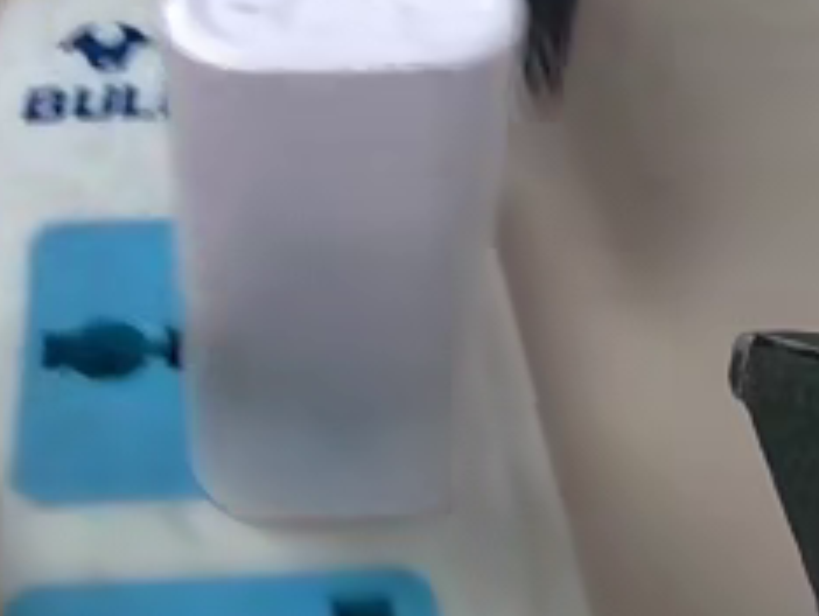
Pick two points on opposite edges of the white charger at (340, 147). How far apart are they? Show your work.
Real size ≈ 2.2 cm
Endpoints: (173, 157), (505, 138)
Size in pixels = √((505 - 173)² + (157 - 138)²) = 333 px
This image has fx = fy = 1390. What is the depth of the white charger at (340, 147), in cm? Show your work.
Depth = focal length × real size / size in pixels = 1390 × 2.2 / 333 = 9.2 cm
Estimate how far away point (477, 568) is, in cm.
10.8
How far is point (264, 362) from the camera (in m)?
0.103
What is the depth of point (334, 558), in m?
0.108
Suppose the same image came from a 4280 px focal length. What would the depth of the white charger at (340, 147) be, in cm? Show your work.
Depth = focal length × real size / size in pixels = 4280 × 2.2 / 333 = 28.3 cm
